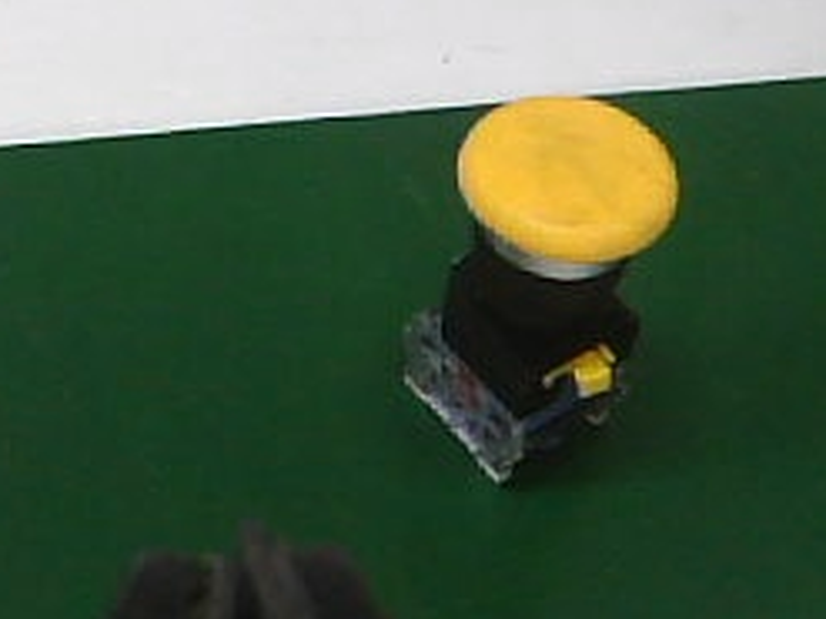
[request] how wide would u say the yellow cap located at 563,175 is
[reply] Around 3.6 centimeters across.
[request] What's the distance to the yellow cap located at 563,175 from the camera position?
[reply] Roughly 27.9 centimeters.
